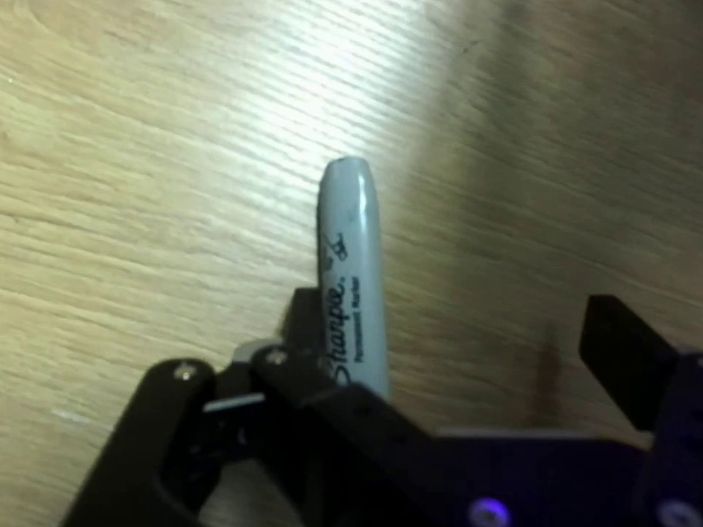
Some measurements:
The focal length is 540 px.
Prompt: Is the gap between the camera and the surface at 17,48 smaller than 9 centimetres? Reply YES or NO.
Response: NO

